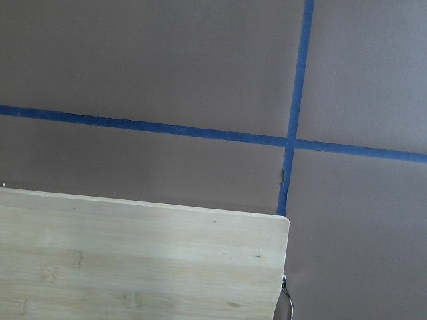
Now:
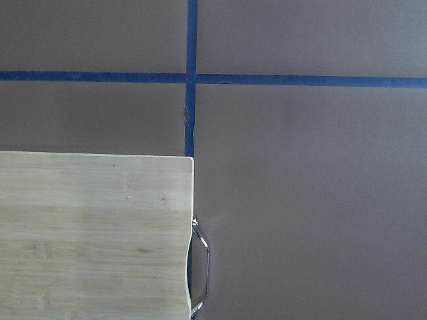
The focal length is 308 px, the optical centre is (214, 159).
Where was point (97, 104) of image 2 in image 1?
[199, 159]
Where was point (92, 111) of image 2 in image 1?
[193, 165]
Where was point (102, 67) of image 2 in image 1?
[208, 124]
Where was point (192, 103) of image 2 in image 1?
[289, 165]
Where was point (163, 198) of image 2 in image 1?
[258, 255]
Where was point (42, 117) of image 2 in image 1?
[143, 167]
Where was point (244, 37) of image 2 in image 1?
[343, 110]
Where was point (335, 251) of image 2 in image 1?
[403, 309]
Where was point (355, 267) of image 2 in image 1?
out of view
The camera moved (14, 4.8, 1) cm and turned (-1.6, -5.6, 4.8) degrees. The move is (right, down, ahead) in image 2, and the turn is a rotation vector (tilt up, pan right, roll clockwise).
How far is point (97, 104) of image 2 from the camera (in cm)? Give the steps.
Same point in image 1: (199, 159)
Lens distortion: small
With the camera's turn undone = (199, 159) rotated by (1.6, 5.6, -4.8) degrees = (229, 150)
Shift in x = 229 - 97 = 132 px
Pixels from centre = 229 - 214 = 15 px
Depth = (focal length × move right - pixels from centre × move ahead) / shift = (308 × 14 - 15 × 1) / 132 = (4312 - 15) / 132 = 4297 / 132 = 32.6 cm
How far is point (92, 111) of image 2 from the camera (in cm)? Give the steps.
Same point in image 1: (193, 165)
Lens distortion: small
With the camera's turn undone = (193, 165) rotated by (1.6, 5.6, -4.8) degrees = (223, 157)
Shift in x = 223 - 92 = 131 px
Pixels from centre = 223 - 214 = 9 px
Depth = (focal length × move right - pixels from centre × move ahead) / shift = (308 × 14 - 9 × 1) / 131 = (4312 - 9) / 131 = 4303 / 131 = 32.8 cm
